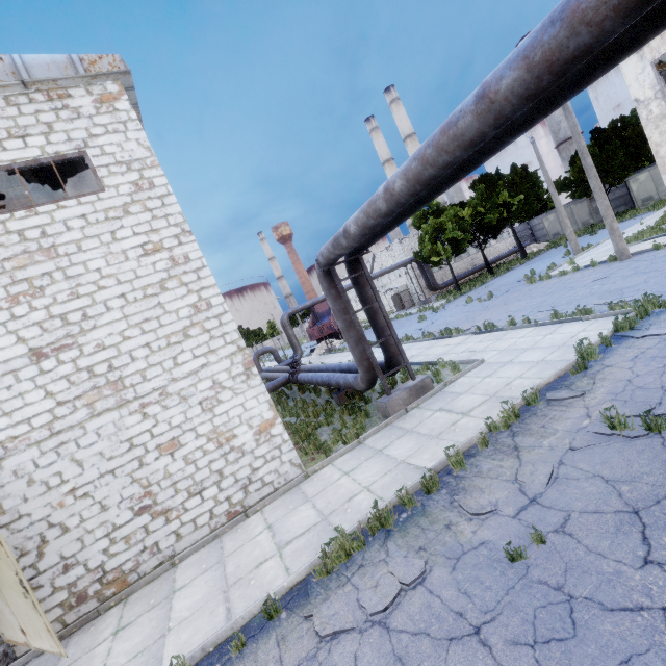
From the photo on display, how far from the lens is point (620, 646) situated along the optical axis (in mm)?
2824

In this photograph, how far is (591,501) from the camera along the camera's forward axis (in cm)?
428

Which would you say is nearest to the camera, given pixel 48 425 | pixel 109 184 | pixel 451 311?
pixel 48 425

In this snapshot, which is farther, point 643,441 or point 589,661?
point 643,441

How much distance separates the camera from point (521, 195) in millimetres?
31453

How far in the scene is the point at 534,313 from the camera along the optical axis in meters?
13.9

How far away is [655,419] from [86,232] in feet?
37.2

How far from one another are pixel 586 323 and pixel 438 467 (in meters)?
7.67

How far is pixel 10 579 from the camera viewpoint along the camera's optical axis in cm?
534

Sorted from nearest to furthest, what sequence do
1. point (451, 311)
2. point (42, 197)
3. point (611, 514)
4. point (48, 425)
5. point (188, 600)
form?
point (611, 514) → point (188, 600) → point (48, 425) → point (42, 197) → point (451, 311)

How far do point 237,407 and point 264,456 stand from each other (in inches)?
57.3

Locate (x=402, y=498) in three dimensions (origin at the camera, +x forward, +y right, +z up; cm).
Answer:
(570, 118, -284)

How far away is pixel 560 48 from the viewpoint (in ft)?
10.5

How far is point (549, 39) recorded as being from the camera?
10.5ft

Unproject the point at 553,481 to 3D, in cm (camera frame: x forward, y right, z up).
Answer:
(487, 322, -217)

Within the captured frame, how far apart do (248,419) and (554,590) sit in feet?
22.3

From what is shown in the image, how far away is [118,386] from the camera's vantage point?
7594 millimetres

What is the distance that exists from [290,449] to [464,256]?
133 feet

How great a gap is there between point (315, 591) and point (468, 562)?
85.9 inches

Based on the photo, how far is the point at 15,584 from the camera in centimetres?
532

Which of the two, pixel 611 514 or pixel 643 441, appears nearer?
pixel 611 514

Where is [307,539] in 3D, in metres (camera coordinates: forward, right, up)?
(6.08, -0.47, -3.77)

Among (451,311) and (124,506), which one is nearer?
(124,506)
